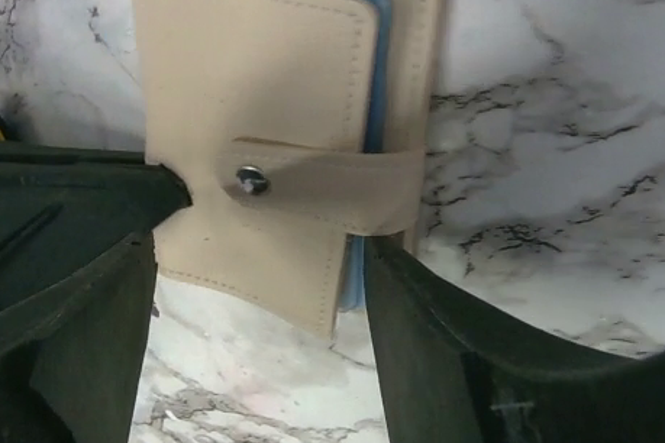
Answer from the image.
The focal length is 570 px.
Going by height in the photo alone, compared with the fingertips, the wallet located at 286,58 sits higher.
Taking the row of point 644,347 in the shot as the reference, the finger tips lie above it.
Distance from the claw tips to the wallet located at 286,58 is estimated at 0.05 m.
